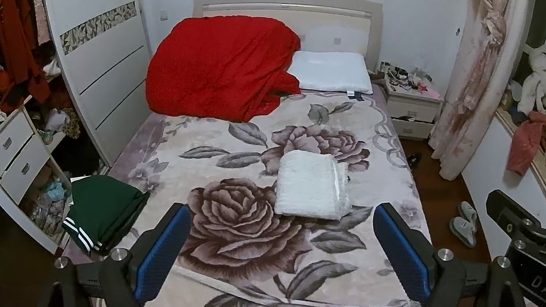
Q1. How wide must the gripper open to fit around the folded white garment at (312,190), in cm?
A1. That'd be about 24.8 cm.

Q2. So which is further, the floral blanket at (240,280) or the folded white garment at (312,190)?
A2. The folded white garment is farther.

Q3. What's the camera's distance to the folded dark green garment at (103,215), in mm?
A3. Around 630 mm.

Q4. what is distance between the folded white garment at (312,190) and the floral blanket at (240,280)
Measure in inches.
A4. They're about 15.0 in apart.

